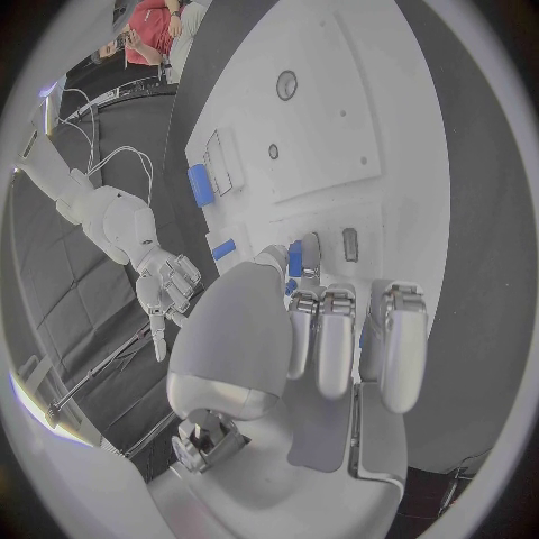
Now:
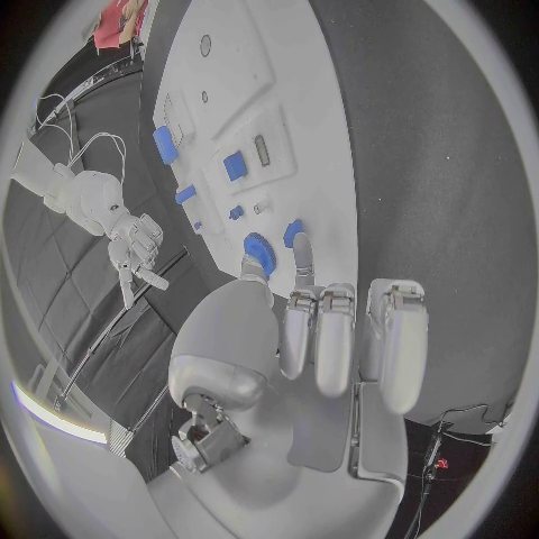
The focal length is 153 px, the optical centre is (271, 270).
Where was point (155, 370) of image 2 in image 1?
[156, 400]
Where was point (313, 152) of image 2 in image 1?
[407, 264]
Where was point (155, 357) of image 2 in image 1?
[157, 387]
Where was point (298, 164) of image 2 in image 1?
[386, 269]
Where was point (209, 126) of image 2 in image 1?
[274, 188]
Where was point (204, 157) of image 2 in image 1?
[254, 217]
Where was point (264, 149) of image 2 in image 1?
[354, 245]
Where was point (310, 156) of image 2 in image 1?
[402, 267]
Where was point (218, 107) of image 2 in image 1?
[294, 171]
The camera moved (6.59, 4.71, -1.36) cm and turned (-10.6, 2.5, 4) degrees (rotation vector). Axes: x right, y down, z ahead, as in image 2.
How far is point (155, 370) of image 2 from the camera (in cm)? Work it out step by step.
Same point in image 1: (156, 400)
Lens distortion: too large to triangulate
Estimated depth ~ 87.3 cm
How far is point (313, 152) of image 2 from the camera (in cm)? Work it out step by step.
Same point in image 1: (407, 264)
Lens distortion: too large to triangulate
Estimated depth ~ 10.5 cm
